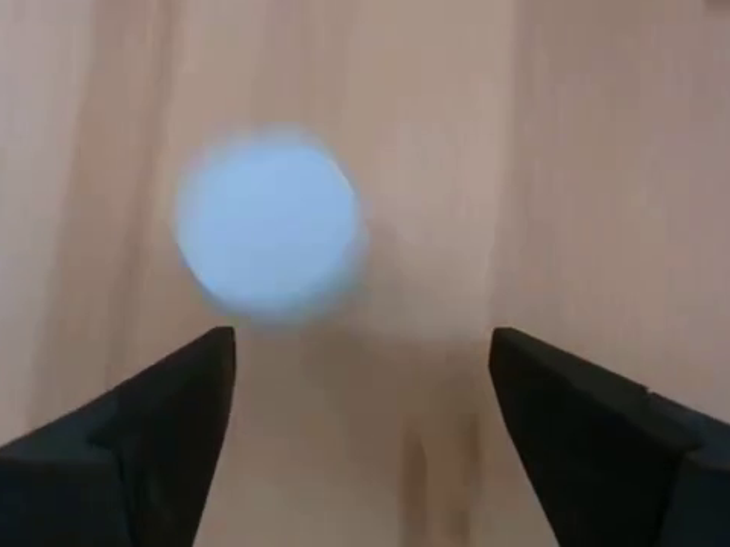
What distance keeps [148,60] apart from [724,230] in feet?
0.518

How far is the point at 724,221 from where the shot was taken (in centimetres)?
13.3

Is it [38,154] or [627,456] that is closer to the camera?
[627,456]

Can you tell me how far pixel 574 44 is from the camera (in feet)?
0.444

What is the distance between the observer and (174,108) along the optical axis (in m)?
0.129

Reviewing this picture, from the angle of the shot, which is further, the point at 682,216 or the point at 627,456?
the point at 682,216

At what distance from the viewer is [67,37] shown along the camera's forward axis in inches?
5.07

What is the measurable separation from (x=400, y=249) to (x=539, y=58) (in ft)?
0.208

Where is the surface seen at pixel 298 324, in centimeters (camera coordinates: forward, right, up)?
(12.5, -1.7, -1.3)

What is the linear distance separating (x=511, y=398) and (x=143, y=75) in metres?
0.123

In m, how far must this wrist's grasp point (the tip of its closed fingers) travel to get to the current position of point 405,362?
0.019

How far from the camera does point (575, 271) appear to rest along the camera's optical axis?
13.0 cm

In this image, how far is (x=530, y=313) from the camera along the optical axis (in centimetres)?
12.9

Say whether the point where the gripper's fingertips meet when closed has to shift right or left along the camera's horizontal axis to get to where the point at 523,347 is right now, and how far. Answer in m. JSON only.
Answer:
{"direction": "right", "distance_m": 0.030}

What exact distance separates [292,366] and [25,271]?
0.076 meters

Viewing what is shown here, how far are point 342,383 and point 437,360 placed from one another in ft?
0.080

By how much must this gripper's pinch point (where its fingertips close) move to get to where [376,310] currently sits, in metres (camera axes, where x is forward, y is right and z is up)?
(0.017, 0.002, 0.009)

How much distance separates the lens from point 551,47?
135mm

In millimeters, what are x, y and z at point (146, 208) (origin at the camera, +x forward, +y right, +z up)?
(126, -58, 17)

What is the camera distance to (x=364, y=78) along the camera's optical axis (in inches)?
5.19

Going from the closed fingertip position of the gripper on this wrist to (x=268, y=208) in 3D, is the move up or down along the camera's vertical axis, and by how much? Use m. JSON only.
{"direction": "up", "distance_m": 0.027}

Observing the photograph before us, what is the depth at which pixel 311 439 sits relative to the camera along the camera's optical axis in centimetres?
12.3

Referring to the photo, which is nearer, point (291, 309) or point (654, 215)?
point (291, 309)

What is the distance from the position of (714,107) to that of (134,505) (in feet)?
0.523

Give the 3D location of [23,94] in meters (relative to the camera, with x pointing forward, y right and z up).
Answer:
(0.127, -0.094, 0.049)
